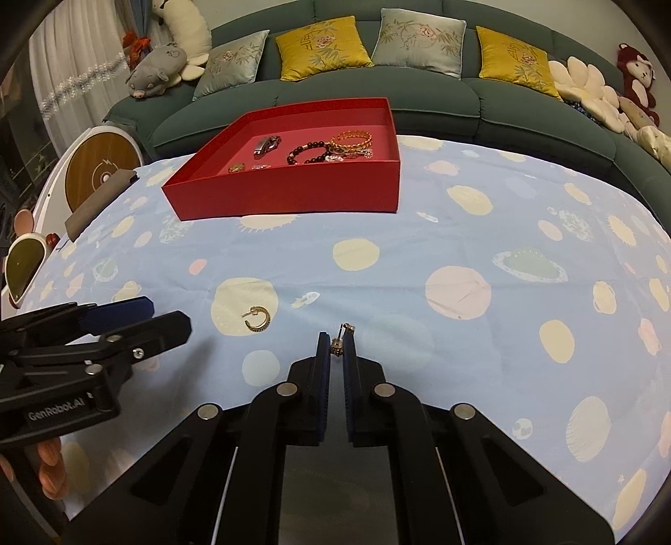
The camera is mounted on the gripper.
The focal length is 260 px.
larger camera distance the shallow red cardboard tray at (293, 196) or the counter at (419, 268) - The shallow red cardboard tray.
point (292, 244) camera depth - 207 mm.
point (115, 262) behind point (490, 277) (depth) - 69 mm.
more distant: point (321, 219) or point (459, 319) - Point (321, 219).
